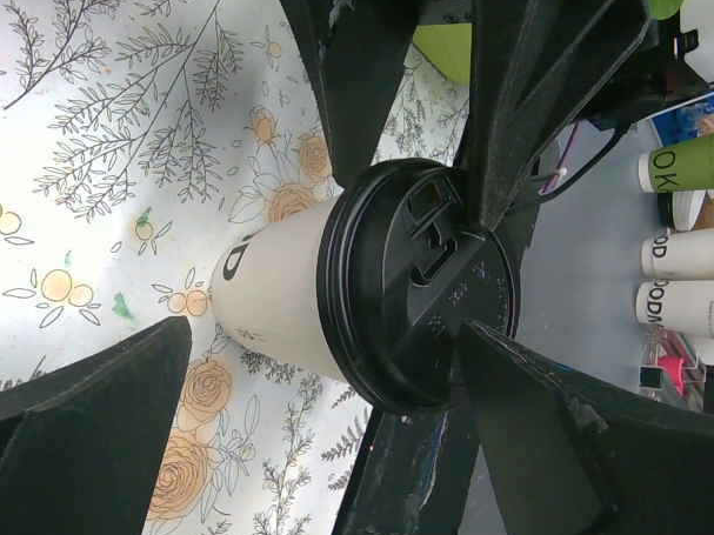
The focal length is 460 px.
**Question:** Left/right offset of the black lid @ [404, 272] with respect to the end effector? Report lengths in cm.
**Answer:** right 2.3

